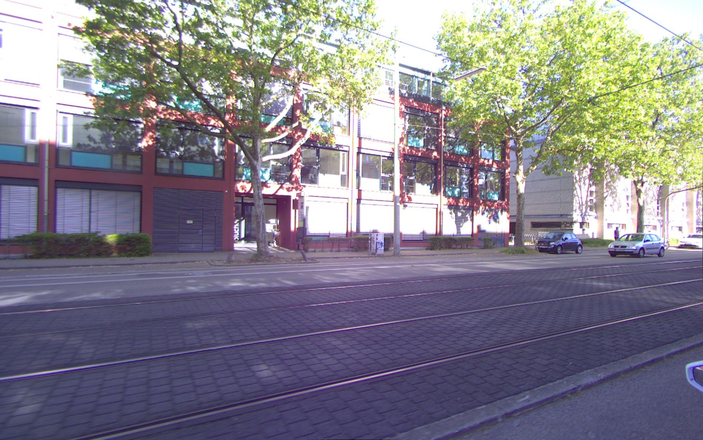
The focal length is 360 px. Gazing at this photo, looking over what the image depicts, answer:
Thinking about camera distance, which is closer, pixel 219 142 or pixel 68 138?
pixel 68 138

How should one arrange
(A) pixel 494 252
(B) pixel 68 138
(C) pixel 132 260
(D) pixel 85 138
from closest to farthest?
1. (C) pixel 132 260
2. (B) pixel 68 138
3. (A) pixel 494 252
4. (D) pixel 85 138

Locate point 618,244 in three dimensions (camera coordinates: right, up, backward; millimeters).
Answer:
(16173, -1264, -22009)

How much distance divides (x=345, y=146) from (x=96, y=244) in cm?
1393

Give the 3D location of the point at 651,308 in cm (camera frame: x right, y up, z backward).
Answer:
(512, -142, -621)

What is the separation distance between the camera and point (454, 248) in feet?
74.3

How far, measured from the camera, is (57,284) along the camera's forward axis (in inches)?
320

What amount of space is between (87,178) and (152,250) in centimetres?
414

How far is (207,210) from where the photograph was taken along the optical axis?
18.6 meters

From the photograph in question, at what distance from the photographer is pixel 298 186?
2117 centimetres

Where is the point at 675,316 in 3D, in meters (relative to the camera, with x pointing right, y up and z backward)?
(5.10, -1.44, -5.72)

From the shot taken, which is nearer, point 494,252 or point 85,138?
point 494,252

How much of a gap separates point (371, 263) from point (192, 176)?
34.4ft

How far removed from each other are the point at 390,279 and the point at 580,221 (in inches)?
1390

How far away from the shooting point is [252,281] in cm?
878

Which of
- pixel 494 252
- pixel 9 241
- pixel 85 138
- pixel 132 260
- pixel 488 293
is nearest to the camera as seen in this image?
pixel 488 293

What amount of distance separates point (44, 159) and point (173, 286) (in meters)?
12.2

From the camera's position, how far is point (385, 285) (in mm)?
8043

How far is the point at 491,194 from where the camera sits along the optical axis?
30.1 metres

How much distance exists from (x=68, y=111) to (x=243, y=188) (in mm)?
8089

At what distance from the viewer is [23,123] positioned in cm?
1843

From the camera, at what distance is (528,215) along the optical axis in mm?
39245

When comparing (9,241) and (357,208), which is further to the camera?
(357,208)
